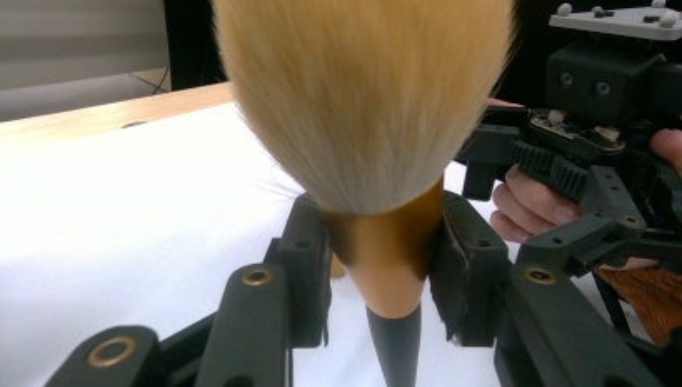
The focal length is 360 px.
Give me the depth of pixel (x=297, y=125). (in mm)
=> 59 mm
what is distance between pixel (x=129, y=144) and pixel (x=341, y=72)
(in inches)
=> 15.0 in
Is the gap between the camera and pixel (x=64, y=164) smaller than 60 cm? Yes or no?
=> yes
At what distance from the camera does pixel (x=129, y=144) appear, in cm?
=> 36.5 cm
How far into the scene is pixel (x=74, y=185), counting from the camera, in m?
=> 0.298 m
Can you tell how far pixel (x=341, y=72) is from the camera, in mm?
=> 52 mm
